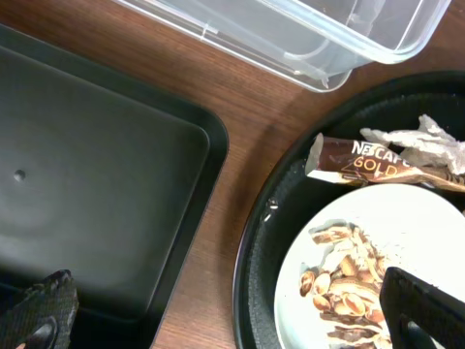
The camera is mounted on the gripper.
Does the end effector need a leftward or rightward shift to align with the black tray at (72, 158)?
left
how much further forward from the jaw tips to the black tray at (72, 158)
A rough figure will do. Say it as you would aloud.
fifteen centimetres
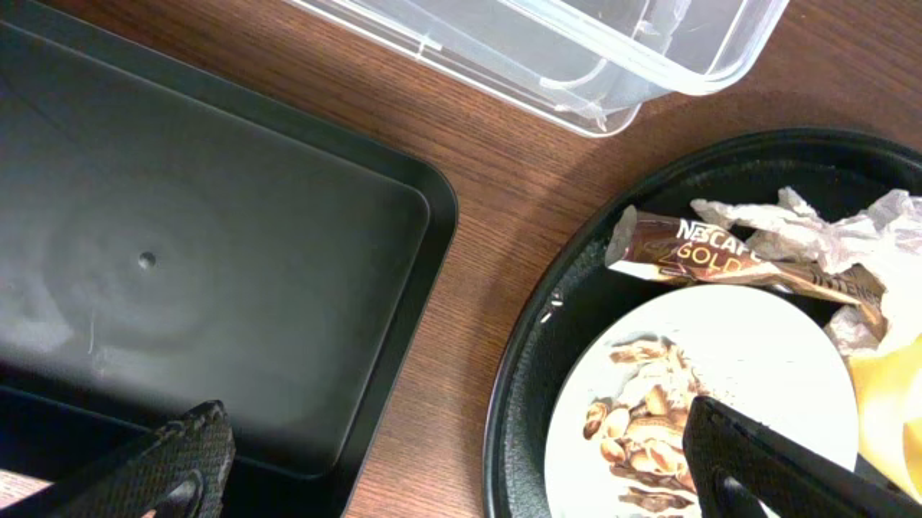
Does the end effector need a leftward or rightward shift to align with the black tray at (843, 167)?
right
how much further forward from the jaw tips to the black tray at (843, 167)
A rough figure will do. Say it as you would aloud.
twenty-one centimetres
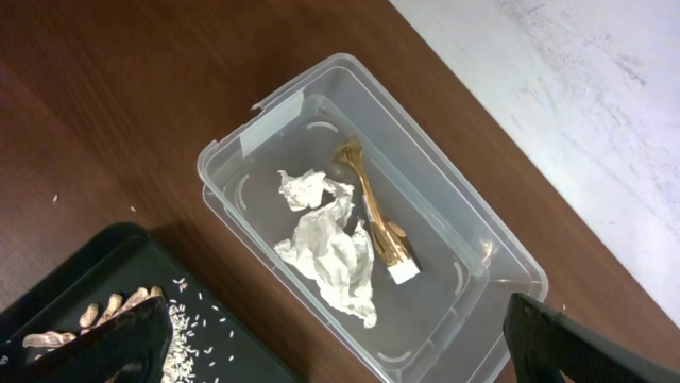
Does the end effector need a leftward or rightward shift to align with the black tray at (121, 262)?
left
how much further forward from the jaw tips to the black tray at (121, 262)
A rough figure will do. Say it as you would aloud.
twenty centimetres
